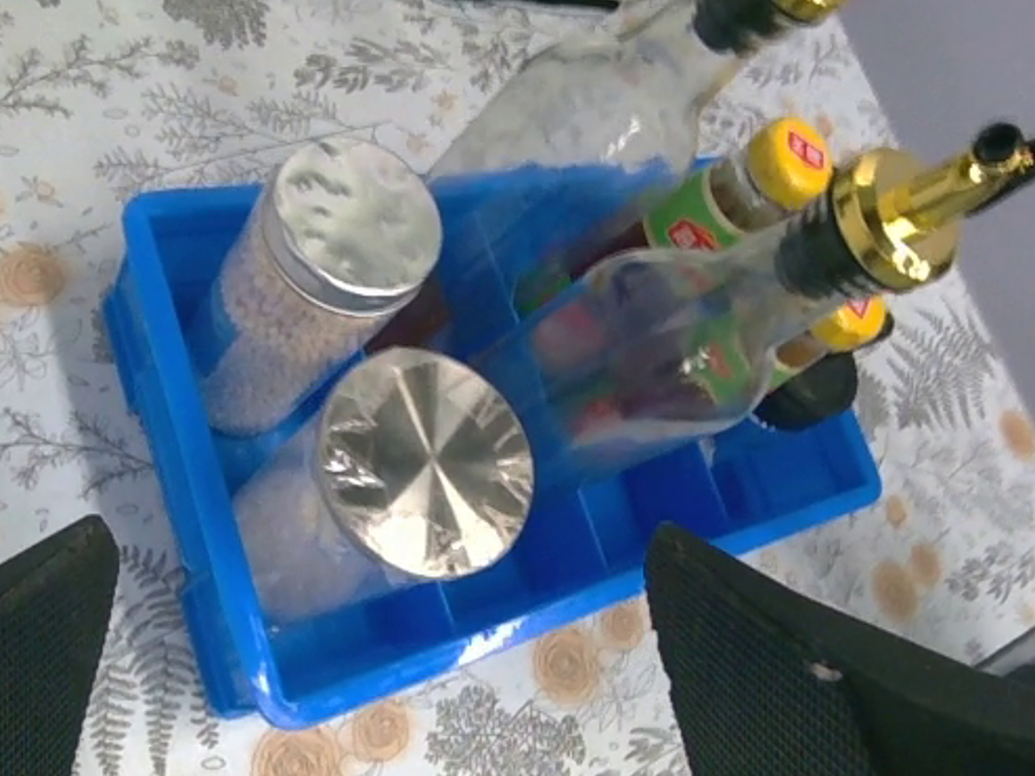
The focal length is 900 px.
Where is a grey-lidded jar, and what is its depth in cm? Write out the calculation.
Location: (382, 506)
Edges: (352, 370), (410, 582)
Size in the image = √((410 - 352)² + (582 - 370)²) = 220 px
Real size ≈ 6.2 cm
Depth = focal length · real size / size in the image = 900 · 6.2 / 220 = 25.4 cm
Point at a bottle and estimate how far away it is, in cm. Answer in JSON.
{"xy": [604, 97], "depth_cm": 27.2}
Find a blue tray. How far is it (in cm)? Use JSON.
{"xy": [782, 483], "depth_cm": 48.9}
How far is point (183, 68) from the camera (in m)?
0.455
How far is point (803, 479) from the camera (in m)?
0.481
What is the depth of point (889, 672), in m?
0.085
